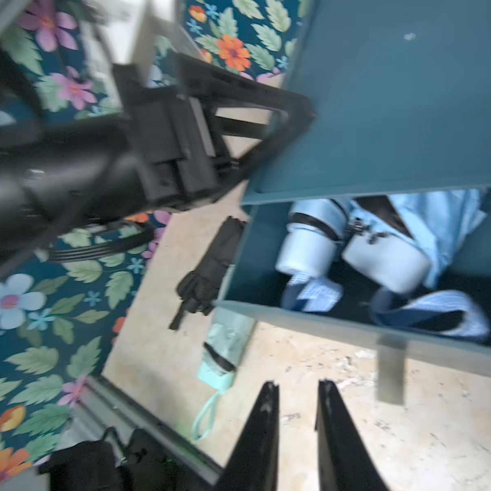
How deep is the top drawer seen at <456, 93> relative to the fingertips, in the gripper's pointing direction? 7.7 cm
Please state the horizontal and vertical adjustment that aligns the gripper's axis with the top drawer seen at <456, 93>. right: 7.5 cm; up: 8.8 cm
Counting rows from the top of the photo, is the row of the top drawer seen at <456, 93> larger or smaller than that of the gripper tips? smaller
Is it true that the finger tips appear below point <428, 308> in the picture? yes
